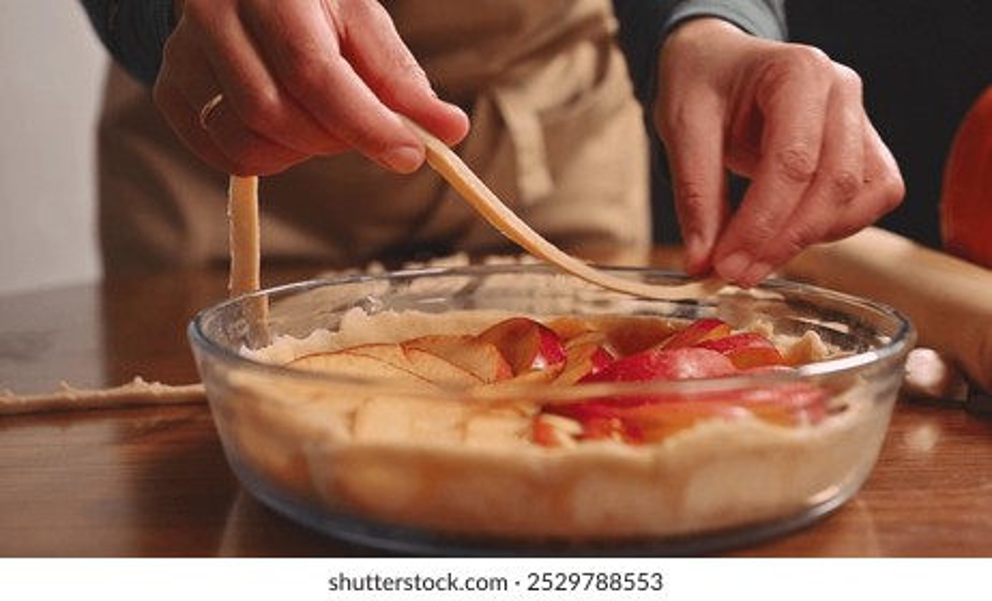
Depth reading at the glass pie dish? around 0.687m
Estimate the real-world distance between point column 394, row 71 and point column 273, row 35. around 0.052m
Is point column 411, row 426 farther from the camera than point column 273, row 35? no
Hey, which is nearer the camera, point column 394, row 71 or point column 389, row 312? point column 394, row 71
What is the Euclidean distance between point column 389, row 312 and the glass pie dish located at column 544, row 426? around 0.262m
